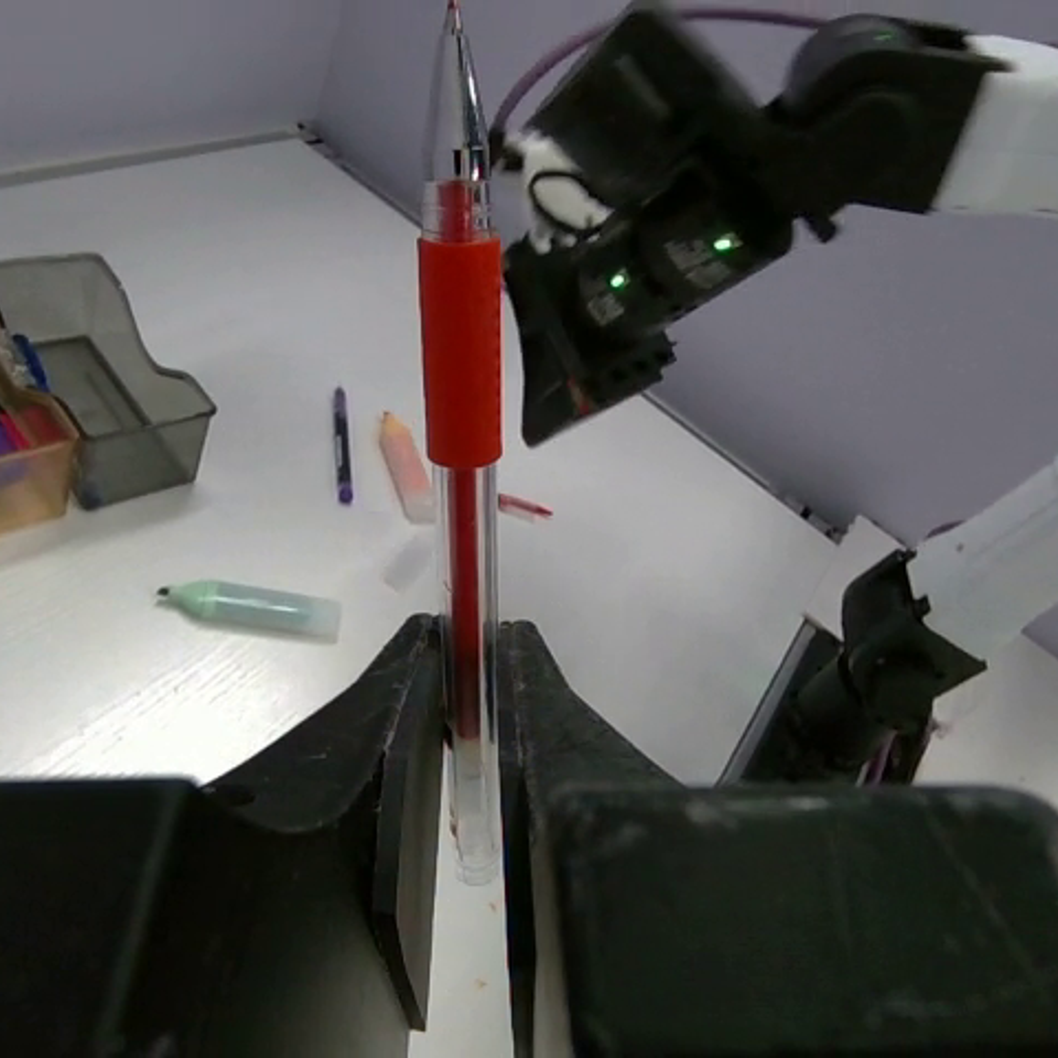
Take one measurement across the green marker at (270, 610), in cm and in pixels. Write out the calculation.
True size ≈ 10.3 cm
Opposite edges: (157, 592), (338, 621)
Size in the image = √((338 − 157)² + (621 − 592)²) = 183 px
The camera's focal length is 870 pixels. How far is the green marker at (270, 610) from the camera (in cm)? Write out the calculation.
Depth = focal length × true size / size in the image = 870 × 10.3 / 183 = 49.0 cm
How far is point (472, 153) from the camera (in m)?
0.094
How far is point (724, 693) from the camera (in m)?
0.612
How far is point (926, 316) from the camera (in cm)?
72.9
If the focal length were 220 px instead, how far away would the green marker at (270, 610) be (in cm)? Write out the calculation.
Depth = focal length × true size / size in the image = 220 × 10.3 / 183 = 12.4 cm
